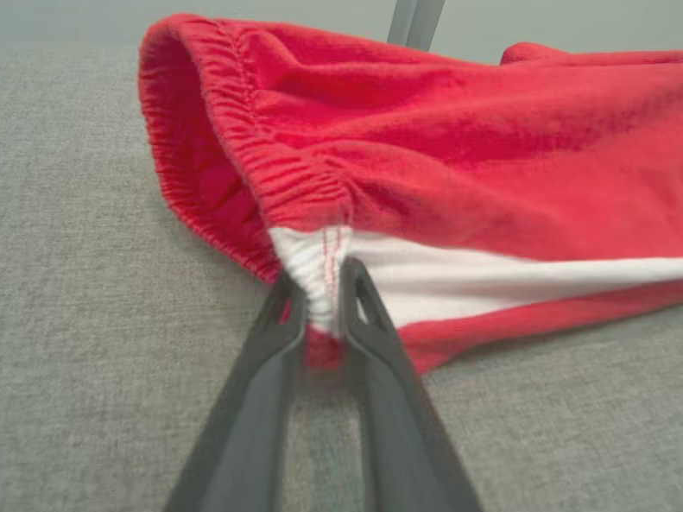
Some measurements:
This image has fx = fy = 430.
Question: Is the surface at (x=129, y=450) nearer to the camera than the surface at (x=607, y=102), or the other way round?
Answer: surface at (x=129, y=450)

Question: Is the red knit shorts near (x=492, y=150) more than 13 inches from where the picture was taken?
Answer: no

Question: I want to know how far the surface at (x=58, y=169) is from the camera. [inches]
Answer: 6.1

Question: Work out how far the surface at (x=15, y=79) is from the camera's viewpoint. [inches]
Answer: 7.8

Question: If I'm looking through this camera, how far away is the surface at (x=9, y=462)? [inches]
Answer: 3.5

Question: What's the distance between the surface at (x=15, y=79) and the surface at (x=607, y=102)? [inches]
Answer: 10.5

